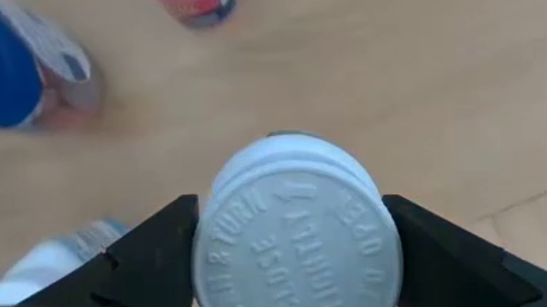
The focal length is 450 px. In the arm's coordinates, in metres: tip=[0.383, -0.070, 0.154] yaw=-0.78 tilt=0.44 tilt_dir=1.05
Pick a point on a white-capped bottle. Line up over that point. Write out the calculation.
White-capped bottle: at (290, 250)
Where the gripper would land: (295, 213)
Offset right in the picture: about -0.001 m
Offset up in the picture: about -0.005 m
Picture right, in the arm's axes = (cos(yaw), sin(yaw)) = (cos(-0.78), sin(-0.78)) = (0.711, -0.703)
Picture up, in the arm's axes = (-sin(yaw), cos(yaw)) = (0.703, 0.711)
Move = offset right * picture right + offset up * picture up = -0.001 * (0.711, -0.703) + (-0.005) * (0.703, 0.711) = (-0.004, -0.003) m
New position = tip + move = (0.383, -0.070) + (-0.004, -0.003) = (0.379, -0.073) m
Length of the move = sqrt((-0.004)^2 + (-0.003)^2) = 0.005 m
Lined up already (within 0.02 m)? 0.005 < 0.02, so yes
